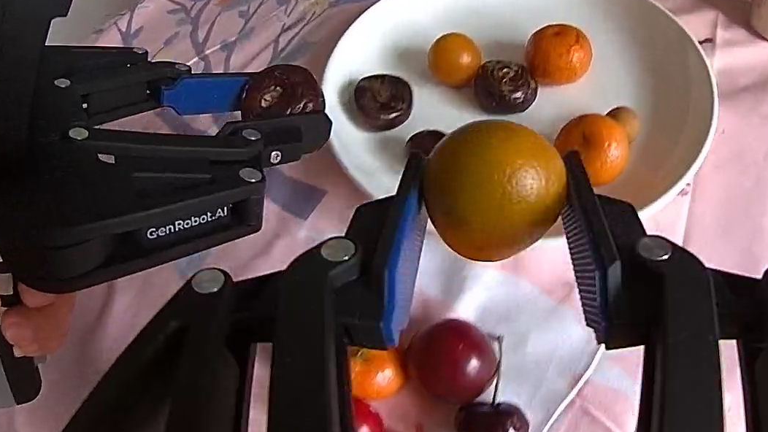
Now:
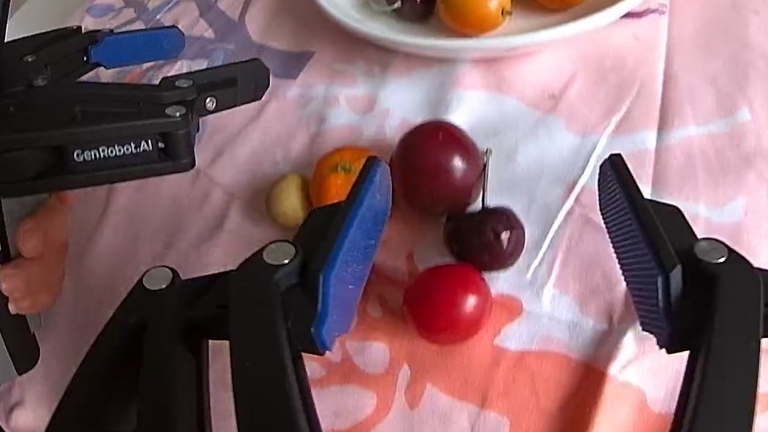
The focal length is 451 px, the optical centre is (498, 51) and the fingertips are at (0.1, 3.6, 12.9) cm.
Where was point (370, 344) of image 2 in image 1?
out of view
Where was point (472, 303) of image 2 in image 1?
out of view
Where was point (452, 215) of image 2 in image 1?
[464, 406]
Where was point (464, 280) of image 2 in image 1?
out of view
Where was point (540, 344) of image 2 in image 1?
out of view
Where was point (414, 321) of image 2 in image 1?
out of view
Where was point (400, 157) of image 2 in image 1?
[417, 347]
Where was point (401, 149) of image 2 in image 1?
[419, 342]
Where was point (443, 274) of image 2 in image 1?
out of view
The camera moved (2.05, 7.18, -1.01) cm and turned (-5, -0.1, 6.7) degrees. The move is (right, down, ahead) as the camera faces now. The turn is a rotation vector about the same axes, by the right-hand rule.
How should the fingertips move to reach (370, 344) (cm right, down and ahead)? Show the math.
Same point in image 1: out of view, so can't triangulate
Depth by eye ≈ 14.3 cm
Right of the camera ≈ -5.0 cm
Down from the camera ≈ 11.4 cm
From the fingertips = (right, down, depth) − fingertips = (-5.0, 11.4, 14.3) − (0.1, 3.6, 12.9) = (-5.1, 7.8, 1.4) cm
Between the fingers? no
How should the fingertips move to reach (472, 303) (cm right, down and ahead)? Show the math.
Same point in image 1: out of view, so can't triangulate
Depth by eye ≈ 13.5 cm
Right of the camera ≈ -0.9 cm
Down from the camera ≈ 8.5 cm
From the fingertips = (right, down, depth) − fingertips = (-0.9, 8.5, 13.5) − (0.1, 3.6, 12.9) = (-1.0, 4.9, 0.6) cm
Between the fingers? no
